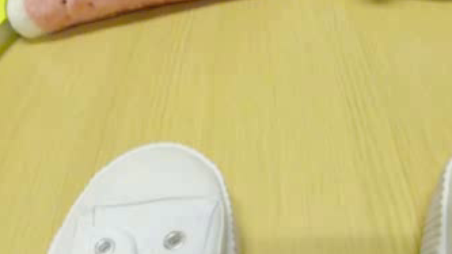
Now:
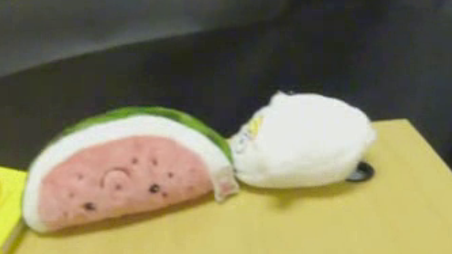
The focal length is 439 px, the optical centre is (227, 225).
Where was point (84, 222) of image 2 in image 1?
[91, 15]
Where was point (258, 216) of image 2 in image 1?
[345, 10]
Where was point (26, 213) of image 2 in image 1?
[11, 11]
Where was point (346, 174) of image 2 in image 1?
out of view
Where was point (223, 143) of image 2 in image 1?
out of view
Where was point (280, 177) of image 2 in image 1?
out of view
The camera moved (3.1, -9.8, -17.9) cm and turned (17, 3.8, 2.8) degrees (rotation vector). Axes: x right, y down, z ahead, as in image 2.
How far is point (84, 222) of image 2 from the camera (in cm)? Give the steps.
In image 1: (91, 15)
Lens distortion: too large to triangulate
Depth by eye ≈ 58.7 cm
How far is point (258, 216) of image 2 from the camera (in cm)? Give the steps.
In image 1: (345, 10)
Lens distortion: too large to triangulate
Depth by eye ≈ 57.1 cm
